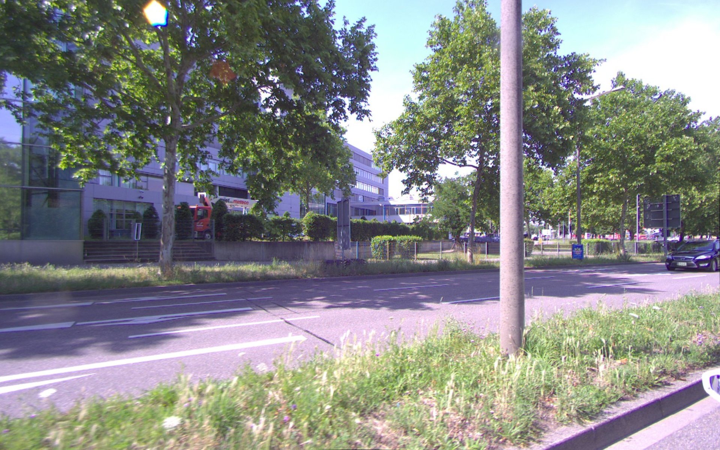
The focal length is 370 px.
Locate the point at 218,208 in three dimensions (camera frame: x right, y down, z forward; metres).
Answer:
(-9.03, -1.16, 23.06)

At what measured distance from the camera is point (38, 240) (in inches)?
703

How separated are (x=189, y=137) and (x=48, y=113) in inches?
176

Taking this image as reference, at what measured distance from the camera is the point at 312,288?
10.9 metres

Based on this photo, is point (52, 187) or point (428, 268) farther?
point (52, 187)

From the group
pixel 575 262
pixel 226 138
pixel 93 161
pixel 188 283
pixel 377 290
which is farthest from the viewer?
pixel 575 262

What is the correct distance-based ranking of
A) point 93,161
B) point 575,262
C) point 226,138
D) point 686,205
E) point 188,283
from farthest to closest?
point 686,205 > point 575,262 > point 226,138 > point 93,161 > point 188,283

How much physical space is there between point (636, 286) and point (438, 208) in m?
28.3

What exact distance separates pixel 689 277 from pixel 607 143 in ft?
51.1

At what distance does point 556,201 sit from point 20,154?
36.1 metres

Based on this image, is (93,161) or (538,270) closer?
(93,161)

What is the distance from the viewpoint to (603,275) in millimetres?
14385

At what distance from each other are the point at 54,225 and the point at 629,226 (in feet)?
201

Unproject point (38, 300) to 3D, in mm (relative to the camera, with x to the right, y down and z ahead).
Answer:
(-7937, 1697, 9021)

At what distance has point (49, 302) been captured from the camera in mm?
8315

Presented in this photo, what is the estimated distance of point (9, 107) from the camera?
41.6ft

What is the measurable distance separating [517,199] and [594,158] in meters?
28.8

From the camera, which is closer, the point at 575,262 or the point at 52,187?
the point at 52,187

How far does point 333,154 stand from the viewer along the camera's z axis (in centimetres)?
1521

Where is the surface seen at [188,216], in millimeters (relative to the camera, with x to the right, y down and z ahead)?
(-11683, -720, 24769)

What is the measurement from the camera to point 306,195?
1562 inches

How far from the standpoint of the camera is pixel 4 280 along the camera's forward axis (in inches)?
383

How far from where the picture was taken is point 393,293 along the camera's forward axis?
9.76m
